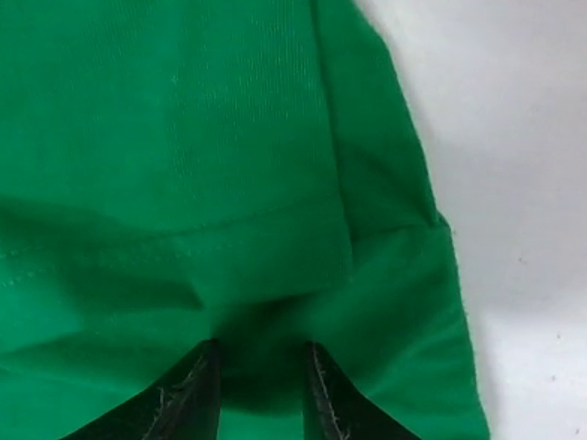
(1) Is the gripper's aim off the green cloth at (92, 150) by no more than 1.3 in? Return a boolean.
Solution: False
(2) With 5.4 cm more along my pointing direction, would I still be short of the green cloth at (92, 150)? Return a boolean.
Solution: False
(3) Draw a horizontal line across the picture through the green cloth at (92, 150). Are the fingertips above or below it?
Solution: Below
